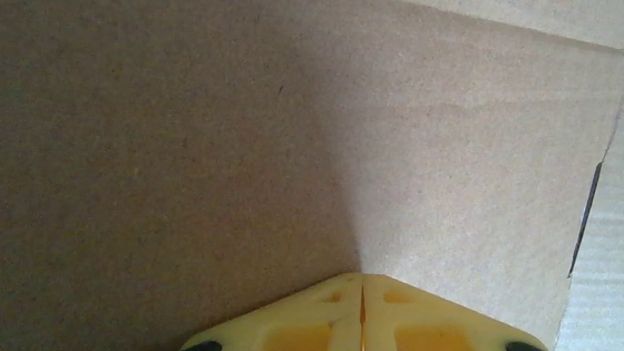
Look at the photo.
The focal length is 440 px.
In the image from the wrist camera, what shift lines the gripper up on the cardboard at (234, 136), in cm?
left: 2.0 cm / up: 4.2 cm
